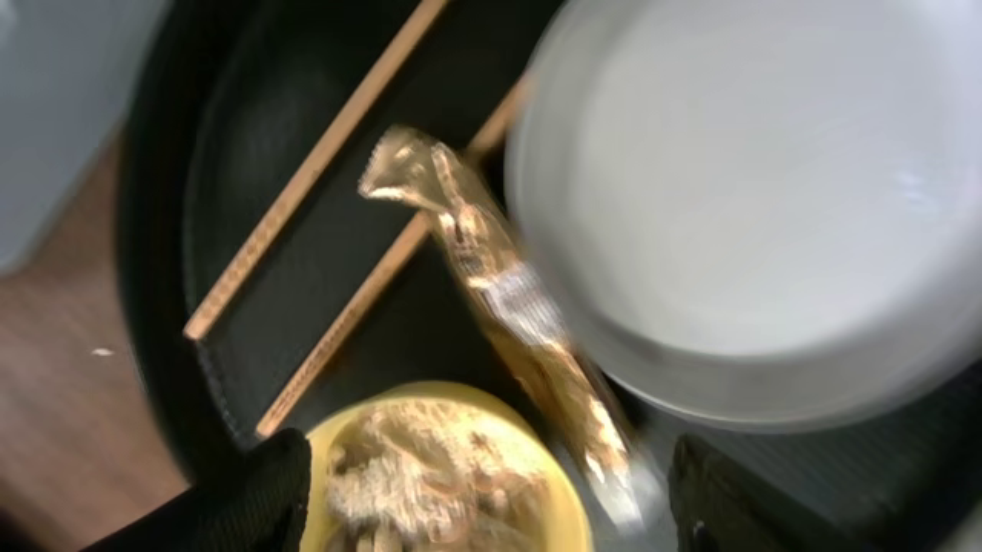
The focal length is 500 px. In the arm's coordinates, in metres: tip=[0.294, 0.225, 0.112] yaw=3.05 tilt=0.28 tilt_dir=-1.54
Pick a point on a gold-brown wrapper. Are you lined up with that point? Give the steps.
Gold-brown wrapper: pixel (491, 292)
Where the gripper would land: (496, 329)
Error right in the image ≈ -0.002 m
Error up in the image ≈ 0.016 m
Image right, in the arm's axes = (cos(yaw), sin(yaw)) = (cos(3.05), sin(3.05)) = (-0.996, 0.091)
Image up, in the arm's axes = (-sin(yaw), cos(yaw)) = (-0.091, -0.996)
Move = error right * image right + error up * image up = -0.002 * (-0.996, 0.091) + 0.016 * (-0.091, -0.996) = (0.001, -0.016) m
New position = tip + move = (0.294, 0.225) + (0.001, -0.016) = (0.295, 0.209) m
Distance to move = sqrt(0.001^2 + (-0.016)^2) = 0.016 m
Lined up (within 0.02 m)? 0.016 < 0.02, so yes
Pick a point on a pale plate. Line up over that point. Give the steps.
Pale plate: pixel (754, 200)
Where the gripper would land: (496, 329)
Error right in the image ≈ 0.100 m
Error up in the image ≈ 0.049 m
Image right, in the arm's axes = (cos(yaw), sin(yaw)) = (cos(3.05), sin(3.05)) = (-0.996, 0.091)
Image up, in the arm's axes = (-sin(yaw), cos(yaw)) = (-0.091, -0.996)
Move = error right * image right + error up * image up = 0.100 * (-0.996, 0.091) + 0.049 * (-0.091, -0.996) = (-0.104, -0.040) m
New position = tip + move = (0.294, 0.225) + (-0.104, -0.040) = (0.190, 0.185) m
Distance to move = sqrt((-0.104)^2 + (-0.040)^2) = 0.111 m
Lined up to begin with (within 0.02 m)? 0.111 >= 0.02, so no
